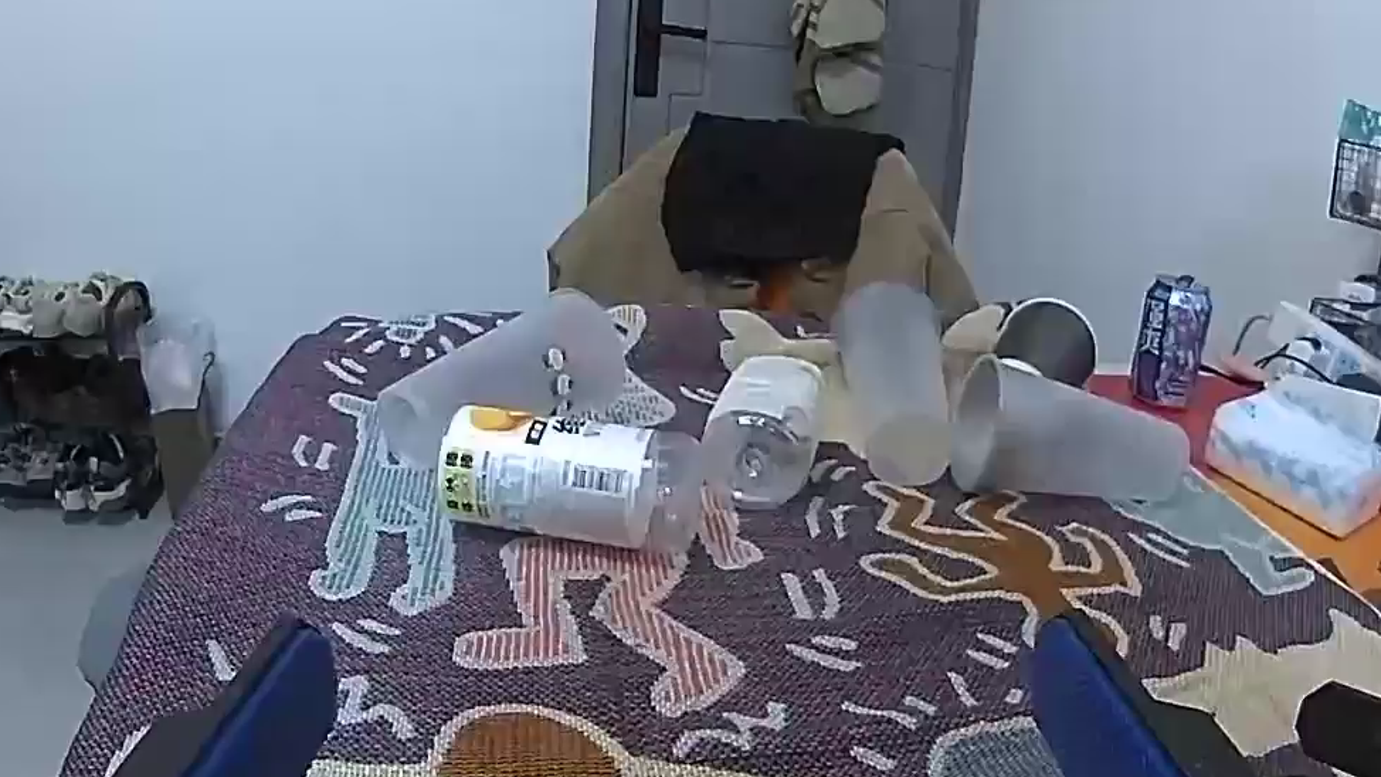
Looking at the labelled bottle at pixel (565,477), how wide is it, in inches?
2.4
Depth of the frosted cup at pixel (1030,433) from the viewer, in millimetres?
495
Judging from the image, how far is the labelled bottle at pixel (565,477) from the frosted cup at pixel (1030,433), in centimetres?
27.7
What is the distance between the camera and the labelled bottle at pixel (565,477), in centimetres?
42.2
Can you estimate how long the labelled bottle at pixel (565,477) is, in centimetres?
13.3
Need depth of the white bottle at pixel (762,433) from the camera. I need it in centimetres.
48.2
